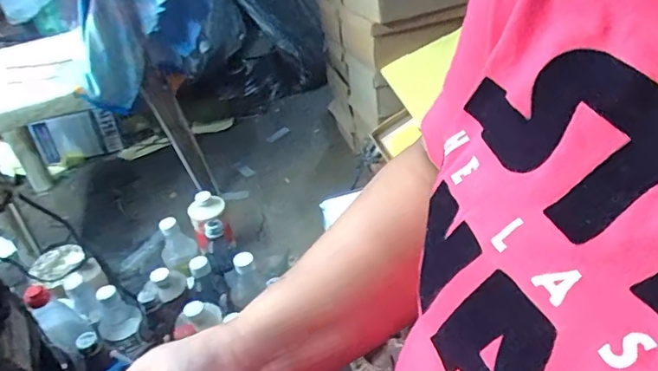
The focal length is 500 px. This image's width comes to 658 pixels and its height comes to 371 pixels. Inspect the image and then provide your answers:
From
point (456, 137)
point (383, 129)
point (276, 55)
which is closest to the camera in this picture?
point (456, 137)

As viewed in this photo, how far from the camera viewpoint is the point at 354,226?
0.342 meters

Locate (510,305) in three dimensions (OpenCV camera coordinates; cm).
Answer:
(5.8, 3.9, 16.2)

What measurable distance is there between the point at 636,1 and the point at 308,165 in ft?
3.846

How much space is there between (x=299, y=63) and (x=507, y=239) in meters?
1.583

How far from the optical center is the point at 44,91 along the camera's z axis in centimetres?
111.4

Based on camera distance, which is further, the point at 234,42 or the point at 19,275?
the point at 234,42

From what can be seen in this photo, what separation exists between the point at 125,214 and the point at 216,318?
0.541 metres

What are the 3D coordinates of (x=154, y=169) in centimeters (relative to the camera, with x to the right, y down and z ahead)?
(-49.8, -4.6, 144.0)

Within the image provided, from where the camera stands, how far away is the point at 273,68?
163.3 cm

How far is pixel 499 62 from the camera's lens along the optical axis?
0.212 metres

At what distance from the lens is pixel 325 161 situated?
52.38 inches

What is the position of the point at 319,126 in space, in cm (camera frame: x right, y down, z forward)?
(-2.9, -17.2, 148.3)

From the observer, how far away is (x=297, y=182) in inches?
50.03

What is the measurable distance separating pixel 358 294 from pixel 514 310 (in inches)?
6.43

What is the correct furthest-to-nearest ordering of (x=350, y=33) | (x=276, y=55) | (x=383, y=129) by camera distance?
1. (x=276, y=55)
2. (x=350, y=33)
3. (x=383, y=129)

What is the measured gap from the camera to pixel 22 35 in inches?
65.45

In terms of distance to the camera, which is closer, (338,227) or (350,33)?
(338,227)

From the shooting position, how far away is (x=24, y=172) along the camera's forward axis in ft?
4.468

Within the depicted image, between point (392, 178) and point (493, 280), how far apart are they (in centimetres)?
18.9

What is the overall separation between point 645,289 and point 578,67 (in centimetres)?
7.9

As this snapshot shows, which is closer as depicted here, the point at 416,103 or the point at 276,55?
the point at 416,103

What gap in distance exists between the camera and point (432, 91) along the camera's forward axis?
3.480ft
